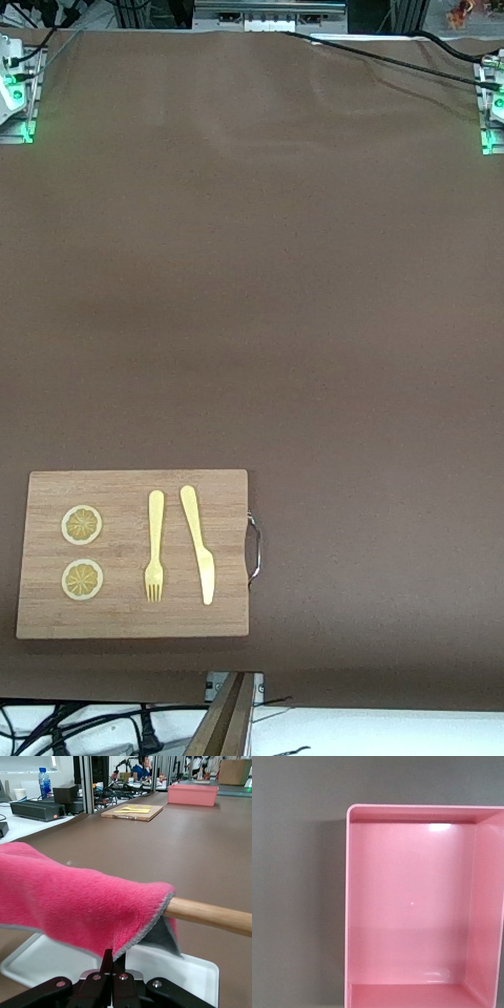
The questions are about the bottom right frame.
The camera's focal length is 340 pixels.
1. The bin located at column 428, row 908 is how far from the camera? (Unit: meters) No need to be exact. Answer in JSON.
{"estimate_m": 0.61}
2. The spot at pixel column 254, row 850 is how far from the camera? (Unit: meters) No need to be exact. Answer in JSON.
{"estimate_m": 0.56}
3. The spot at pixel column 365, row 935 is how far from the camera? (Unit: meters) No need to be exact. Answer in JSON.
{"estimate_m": 0.60}
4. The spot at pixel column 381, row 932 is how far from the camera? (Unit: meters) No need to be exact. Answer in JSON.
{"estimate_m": 0.61}
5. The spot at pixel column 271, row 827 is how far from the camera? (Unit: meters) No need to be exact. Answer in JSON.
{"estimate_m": 0.57}
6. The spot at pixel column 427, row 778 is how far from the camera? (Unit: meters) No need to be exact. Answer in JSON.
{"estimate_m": 0.59}
